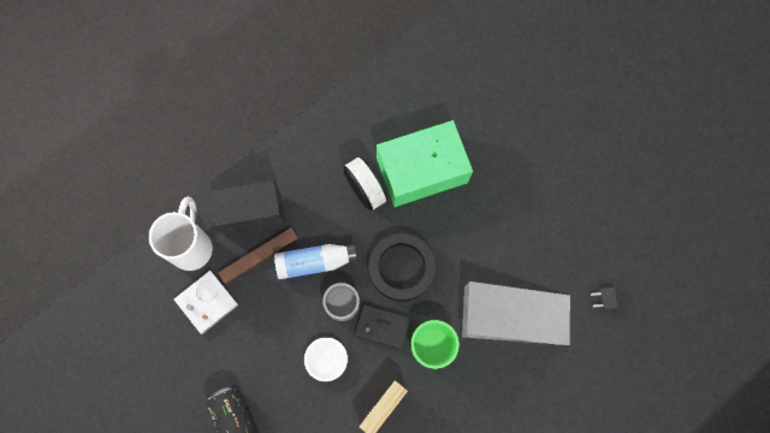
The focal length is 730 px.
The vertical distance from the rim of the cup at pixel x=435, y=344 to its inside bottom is 51 mm.
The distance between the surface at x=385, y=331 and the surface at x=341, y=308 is 81 mm.
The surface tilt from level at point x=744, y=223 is 0 deg.
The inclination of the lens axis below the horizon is 76 deg.
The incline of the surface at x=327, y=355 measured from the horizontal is 0 deg.
